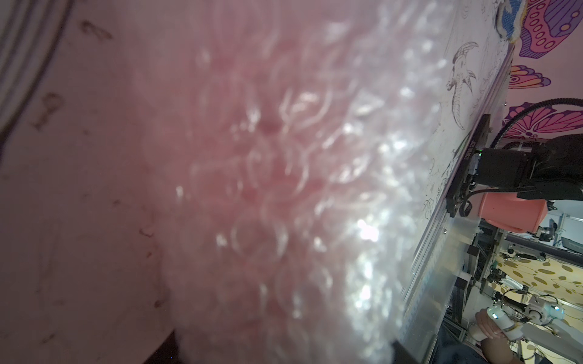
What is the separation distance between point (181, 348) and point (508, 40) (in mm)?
635

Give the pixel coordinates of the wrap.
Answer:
(267, 141)

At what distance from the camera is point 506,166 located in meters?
0.323

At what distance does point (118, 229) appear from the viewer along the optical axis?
2.53 inches

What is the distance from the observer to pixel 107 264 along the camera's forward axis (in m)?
0.064

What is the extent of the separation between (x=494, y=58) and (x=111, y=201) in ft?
1.756

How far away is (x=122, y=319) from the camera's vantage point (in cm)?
7.0

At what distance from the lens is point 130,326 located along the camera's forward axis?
0.073 meters

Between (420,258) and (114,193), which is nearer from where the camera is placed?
(114,193)

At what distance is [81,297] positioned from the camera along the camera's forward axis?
6.2 centimetres

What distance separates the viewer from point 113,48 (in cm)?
5.4

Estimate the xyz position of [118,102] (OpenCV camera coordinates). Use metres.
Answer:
(-0.047, -0.020, 0.058)

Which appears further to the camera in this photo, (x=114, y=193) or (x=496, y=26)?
(x=496, y=26)

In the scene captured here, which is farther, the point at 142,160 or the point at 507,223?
the point at 507,223

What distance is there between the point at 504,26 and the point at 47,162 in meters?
0.572

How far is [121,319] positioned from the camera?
0.231 ft

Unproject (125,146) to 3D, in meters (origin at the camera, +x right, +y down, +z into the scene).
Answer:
(-0.047, -0.009, 0.061)
